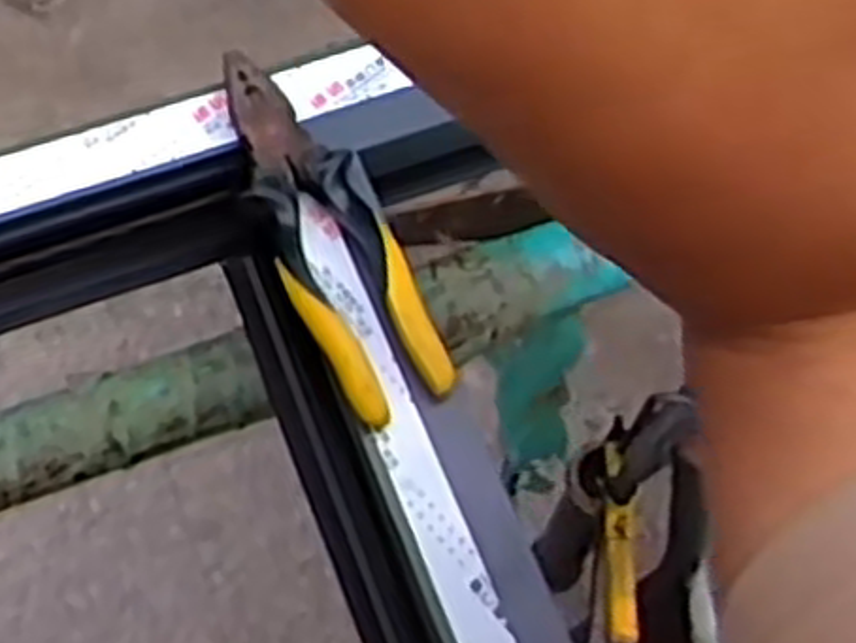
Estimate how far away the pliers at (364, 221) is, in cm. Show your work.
Edge pixels: (223, 60), (390, 412)
Real span across the line of sight ≈ 18.7 cm
Span in the image = √((390 − 223)² + (412 − 60)²) = 390 px
Focal length ≈ 1270 px
Depth = focal length × real span / span in the image = 1270 × 18.7 / 390 = 60.9 cm
